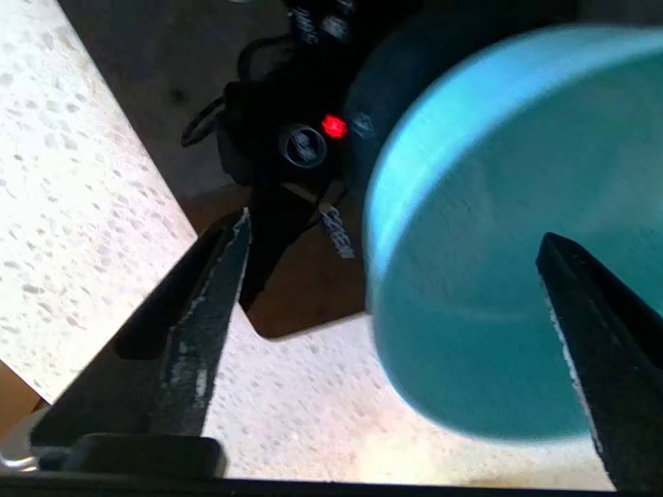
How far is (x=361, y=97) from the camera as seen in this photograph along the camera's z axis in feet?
0.436

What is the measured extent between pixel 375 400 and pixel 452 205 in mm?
108

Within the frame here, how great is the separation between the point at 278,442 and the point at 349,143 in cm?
16.0

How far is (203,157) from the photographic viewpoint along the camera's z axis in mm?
139

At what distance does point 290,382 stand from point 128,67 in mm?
140

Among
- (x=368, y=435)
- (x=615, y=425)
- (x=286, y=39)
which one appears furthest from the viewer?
(x=368, y=435)

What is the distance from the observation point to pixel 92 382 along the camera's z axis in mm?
77

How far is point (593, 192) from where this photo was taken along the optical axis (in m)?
0.154

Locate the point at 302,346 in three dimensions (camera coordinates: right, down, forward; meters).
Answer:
(-0.012, 0.042, 0.192)

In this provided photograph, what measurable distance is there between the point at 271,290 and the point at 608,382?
114 mm

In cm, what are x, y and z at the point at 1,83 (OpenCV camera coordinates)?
(-9.3, -4.7, 13.0)

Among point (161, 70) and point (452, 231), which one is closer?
point (161, 70)

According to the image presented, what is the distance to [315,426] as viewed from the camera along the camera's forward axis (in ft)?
0.724

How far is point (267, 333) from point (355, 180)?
73mm

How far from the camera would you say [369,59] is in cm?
12.8

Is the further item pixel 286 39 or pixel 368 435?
pixel 368 435

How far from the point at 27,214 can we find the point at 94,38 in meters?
0.066

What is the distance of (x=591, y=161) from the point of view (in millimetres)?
148

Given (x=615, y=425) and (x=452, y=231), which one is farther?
(x=452, y=231)

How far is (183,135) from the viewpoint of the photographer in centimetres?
13.5

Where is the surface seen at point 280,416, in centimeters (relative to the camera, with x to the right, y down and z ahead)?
(-2.4, 8.1, 21.5)

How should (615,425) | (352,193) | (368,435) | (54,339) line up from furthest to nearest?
(368,435) > (54,339) > (352,193) > (615,425)

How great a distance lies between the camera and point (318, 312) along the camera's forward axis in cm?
17.6
